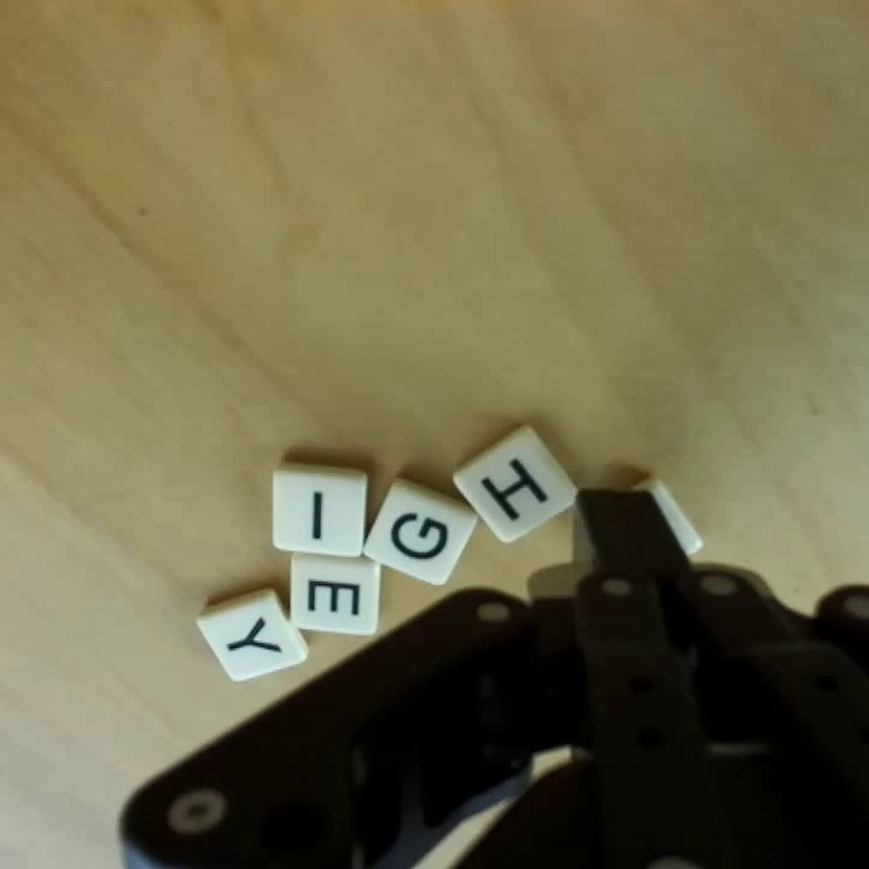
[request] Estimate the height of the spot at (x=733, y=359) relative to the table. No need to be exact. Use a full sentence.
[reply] The spot at (x=733, y=359) is 0 in above the table.
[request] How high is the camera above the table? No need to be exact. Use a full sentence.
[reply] The camera is 6 in above the table.
